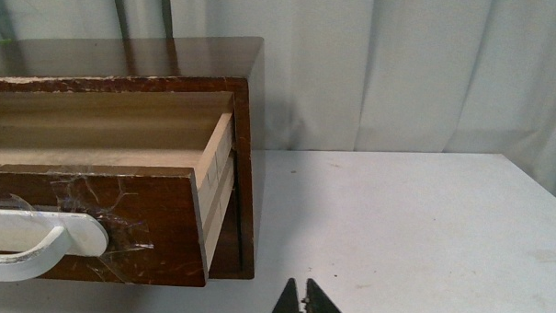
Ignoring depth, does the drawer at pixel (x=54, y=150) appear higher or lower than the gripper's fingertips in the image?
higher
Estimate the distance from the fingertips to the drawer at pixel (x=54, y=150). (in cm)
36.9 cm
